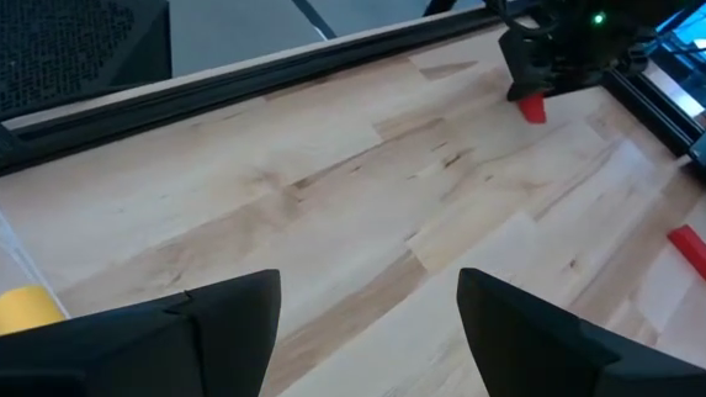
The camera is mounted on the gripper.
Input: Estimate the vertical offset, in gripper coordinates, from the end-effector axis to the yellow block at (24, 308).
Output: 2.5 in down
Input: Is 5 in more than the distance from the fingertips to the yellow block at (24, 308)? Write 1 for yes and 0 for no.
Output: 0
